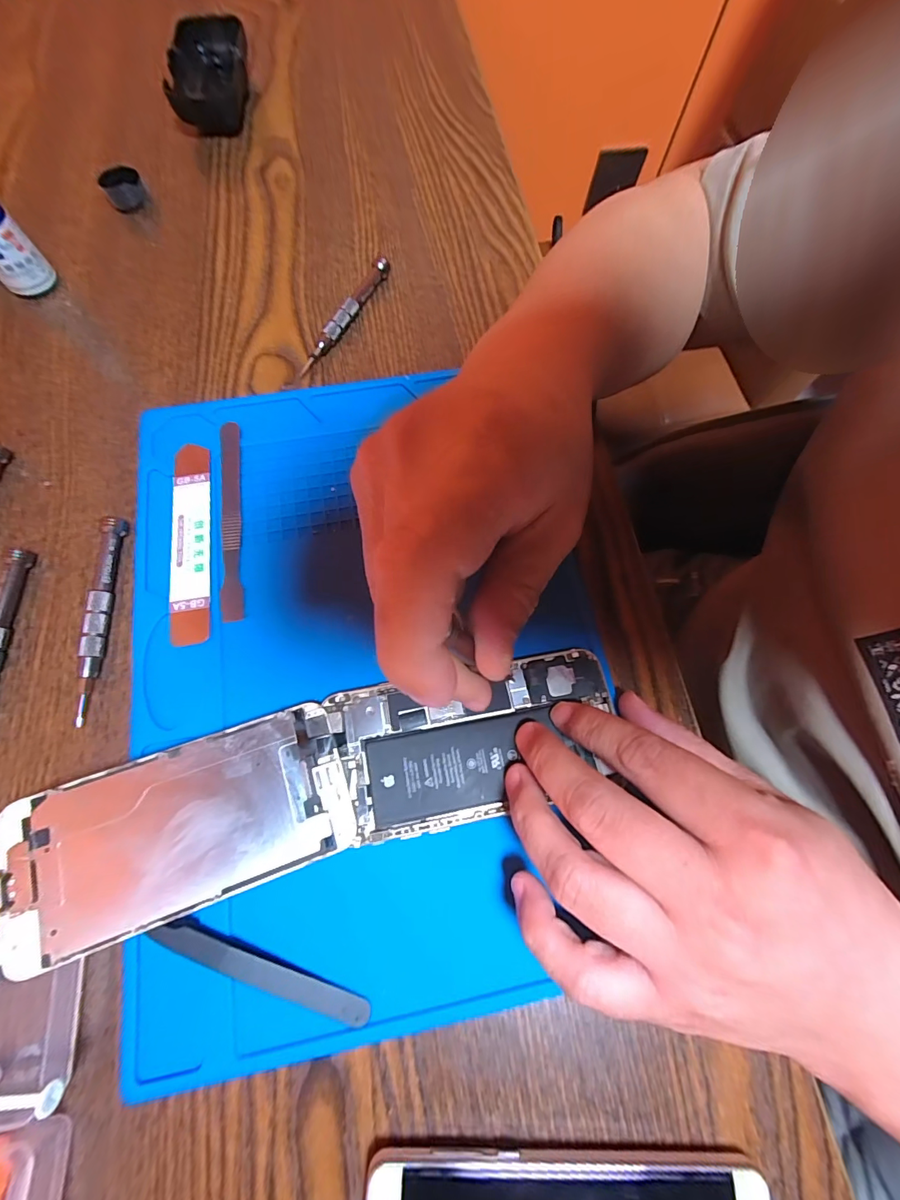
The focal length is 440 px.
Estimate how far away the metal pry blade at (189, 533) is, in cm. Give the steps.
Edges: (189, 444), (189, 645)
Real size parallel to the image plane ~ 10.8 cm
Size in the image = 645 - 444 = 201 px
Distance from the camera = focal length * real size / size in the image = 440 * 10.8 / 201 = 23.6 cm
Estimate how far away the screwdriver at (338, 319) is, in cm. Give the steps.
Edges: (388, 260), (297, 379)
Real size parallel to the image plane ~ 9.7 cm
Size in the image = sqrt((388 - 297)**2 + (379 - 260)**2) = 150 px
Distance from the camera = focal length * real size / size in the image = 440 * 9.7 / 150 = 28.5 cm
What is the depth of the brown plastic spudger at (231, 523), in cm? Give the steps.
Edges: (233, 422), (232, 622)
Real size parallel to the image plane ~ 11.0 cm
Size in the image = sqrt((233 - 232)**2 + (622 - 422)**2) = 200 px
Distance from the camera = focal length * real size / size in the image = 440 * 11.0 / 200 = 24.2 cm
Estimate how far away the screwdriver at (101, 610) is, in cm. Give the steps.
Edges: (115, 517), (77, 728)
Real size parallel to the image plane ~ 10.8 cm
Size in the image = sqrt((115 - 77)**2 + (728 - 517)**2) = 214 px
Distance from the camera = focal length * real size / size in the image = 440 * 10.8 / 214 = 22.2 cm
